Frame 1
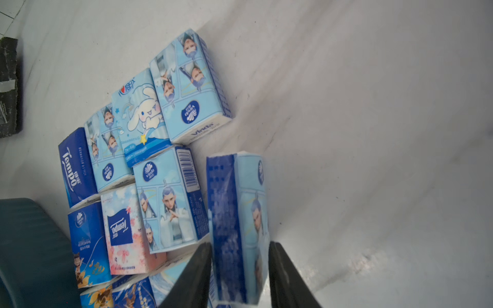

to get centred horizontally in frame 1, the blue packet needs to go right.
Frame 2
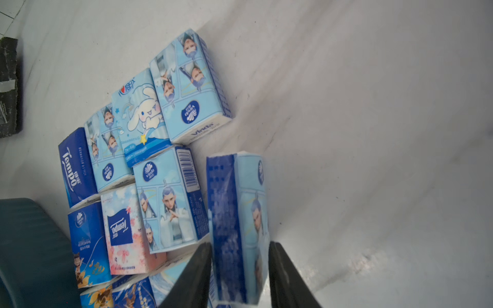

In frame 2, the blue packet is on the left.
